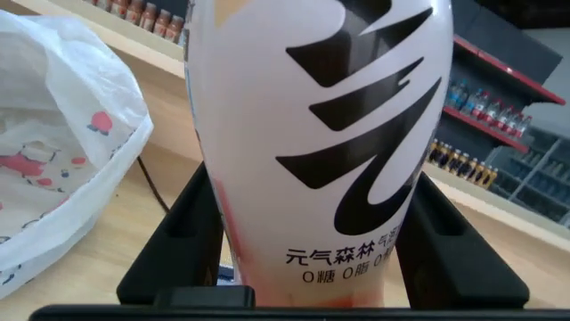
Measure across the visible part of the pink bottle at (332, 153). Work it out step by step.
Real size ≈ 5.6 cm
Endpoints: (202, 153), (427, 153)
Size in pixels = 427 - 202 = 225 px
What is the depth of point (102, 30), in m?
0.350
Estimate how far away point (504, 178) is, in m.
2.501
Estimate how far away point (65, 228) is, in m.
0.223
